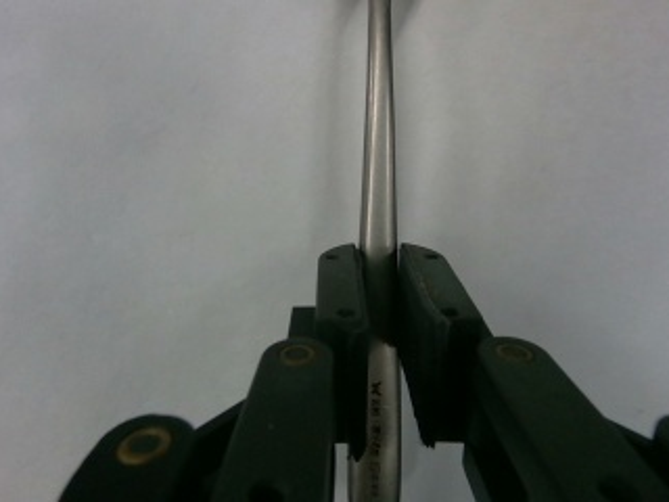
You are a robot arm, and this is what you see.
please estimate depth for the thin handle at (379, 157)
Answer: 10.5 cm
In this picture, how far from the camera is pixel (70, 95)?
Answer: 12.0 cm
I'd like the distance from the camera to pixel (178, 32).
Answer: 11.9 cm
For the log: distance between pixel (70, 95) and the thin handle at (379, 157)?
Answer: 8.4 cm
the depth at pixel (128, 53)?
Answer: 11.9 cm
please estimate depth for pixel (164, 218)
Answer: 12.2 cm
